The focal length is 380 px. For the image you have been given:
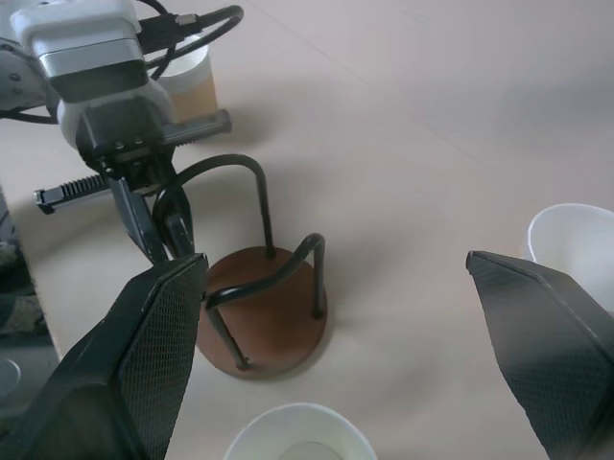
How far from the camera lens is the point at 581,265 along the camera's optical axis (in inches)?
11.38

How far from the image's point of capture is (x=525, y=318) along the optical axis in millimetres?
76

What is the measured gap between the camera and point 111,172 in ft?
0.650

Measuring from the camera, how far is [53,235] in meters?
0.330

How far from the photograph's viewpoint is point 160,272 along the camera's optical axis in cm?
8.2

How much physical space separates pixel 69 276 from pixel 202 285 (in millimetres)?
266

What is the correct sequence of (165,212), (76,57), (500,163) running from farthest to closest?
(500,163)
(165,212)
(76,57)

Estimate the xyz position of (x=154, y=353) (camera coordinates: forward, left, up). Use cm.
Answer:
(6.8, 2.7, -2.2)

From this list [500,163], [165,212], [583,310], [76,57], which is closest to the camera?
[583,310]

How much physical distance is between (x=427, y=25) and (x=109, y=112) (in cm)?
44.4

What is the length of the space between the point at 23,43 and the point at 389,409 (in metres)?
0.269

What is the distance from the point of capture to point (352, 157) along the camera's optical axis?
1.201ft

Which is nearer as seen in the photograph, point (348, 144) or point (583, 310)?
point (583, 310)

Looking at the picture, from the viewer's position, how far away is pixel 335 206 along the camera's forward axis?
331 millimetres

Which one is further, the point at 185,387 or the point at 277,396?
the point at 277,396

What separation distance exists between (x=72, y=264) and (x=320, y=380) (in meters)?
0.225

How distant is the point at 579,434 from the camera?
0.063m

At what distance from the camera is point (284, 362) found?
25.5cm

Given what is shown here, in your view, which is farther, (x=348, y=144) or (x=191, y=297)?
(x=348, y=144)

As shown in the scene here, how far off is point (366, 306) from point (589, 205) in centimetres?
21.7

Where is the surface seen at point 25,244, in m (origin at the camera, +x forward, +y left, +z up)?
(0.326, 0.241, -0.013)

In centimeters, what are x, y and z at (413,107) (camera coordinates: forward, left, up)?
(40.3, -11.8, 13.1)

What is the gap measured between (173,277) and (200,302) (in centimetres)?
1.9
